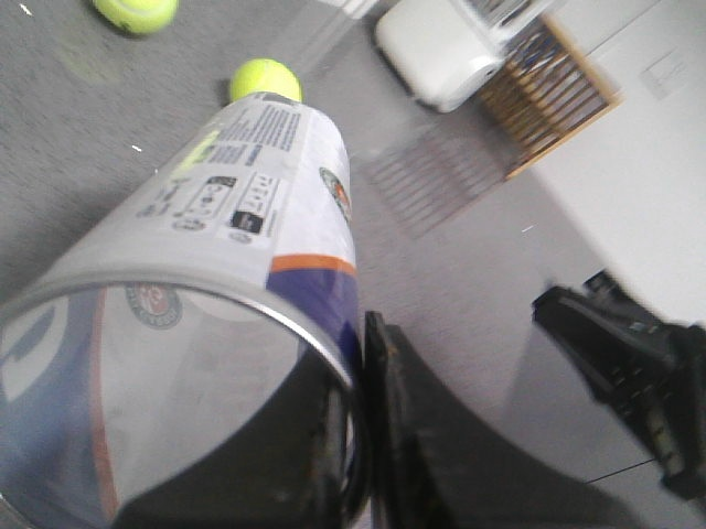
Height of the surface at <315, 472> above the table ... 21.4 centimeters.
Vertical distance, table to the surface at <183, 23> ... 0.0 centimeters.
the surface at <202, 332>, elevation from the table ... 13.7 centimeters.
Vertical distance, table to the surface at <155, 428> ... 13.3 centimeters.
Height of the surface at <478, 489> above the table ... 22.9 centimeters.
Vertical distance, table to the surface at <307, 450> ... 21.0 centimeters.
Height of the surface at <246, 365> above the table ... 14.6 centimeters.
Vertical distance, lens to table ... 26.5 centimeters.
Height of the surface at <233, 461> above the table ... 20.5 centimeters.
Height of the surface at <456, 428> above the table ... 22.2 centimeters.
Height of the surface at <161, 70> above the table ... 0.0 centimeters.
